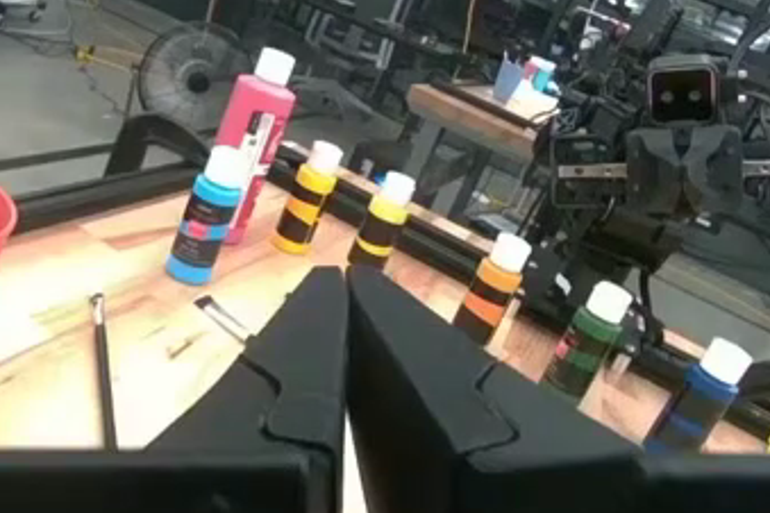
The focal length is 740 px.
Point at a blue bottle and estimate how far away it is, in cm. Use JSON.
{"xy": [216, 198], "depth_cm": 51.5}
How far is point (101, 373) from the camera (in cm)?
39.8
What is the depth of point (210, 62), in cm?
343.4
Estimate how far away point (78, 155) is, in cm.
289.0
